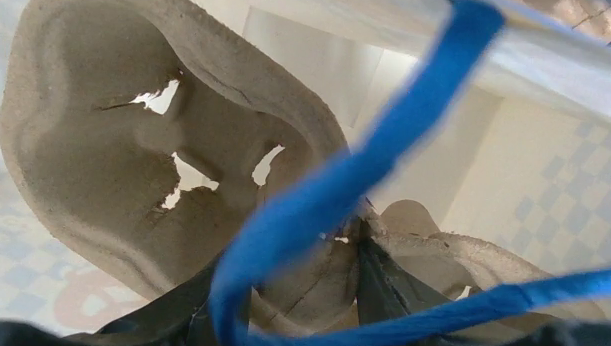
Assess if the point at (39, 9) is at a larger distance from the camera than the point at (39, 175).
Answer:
no
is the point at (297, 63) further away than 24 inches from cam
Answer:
no
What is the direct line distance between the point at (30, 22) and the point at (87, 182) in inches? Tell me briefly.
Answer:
The distance from the point at (30, 22) to the point at (87, 182) is 2.3 inches.
